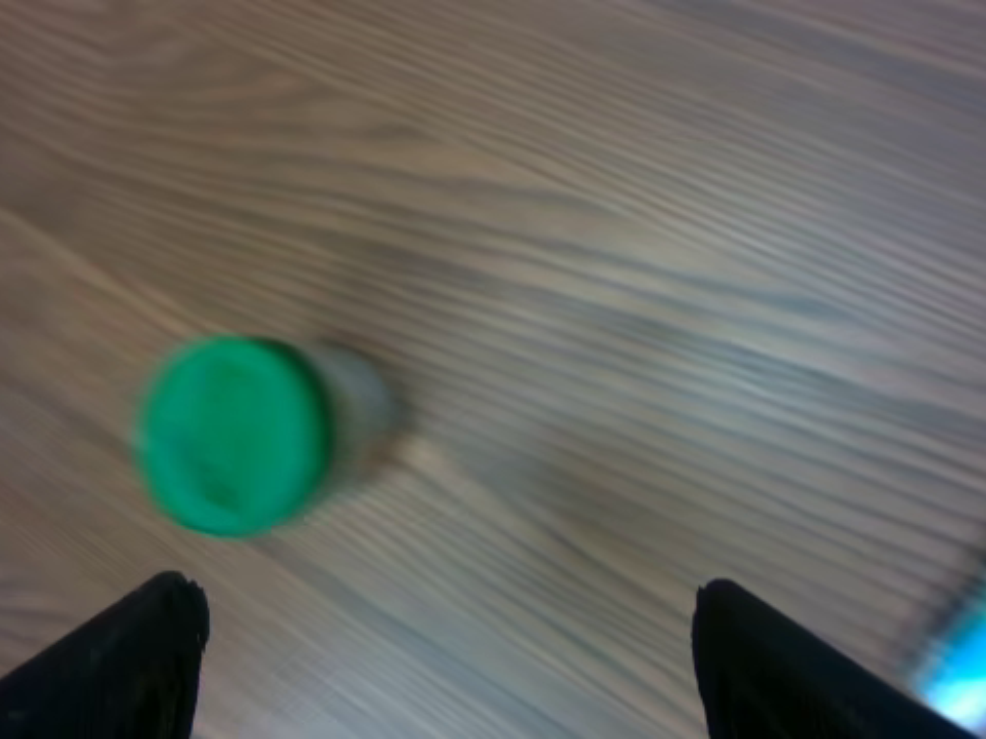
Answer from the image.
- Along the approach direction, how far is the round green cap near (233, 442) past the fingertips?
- Close to 111 millimeters.
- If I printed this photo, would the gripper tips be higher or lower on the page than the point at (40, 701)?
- The gripper tips are higher in the photo.
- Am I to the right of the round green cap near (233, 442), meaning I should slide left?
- yes
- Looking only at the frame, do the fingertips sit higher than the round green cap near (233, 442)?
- No.
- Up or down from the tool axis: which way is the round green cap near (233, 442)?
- Move the gripper down.
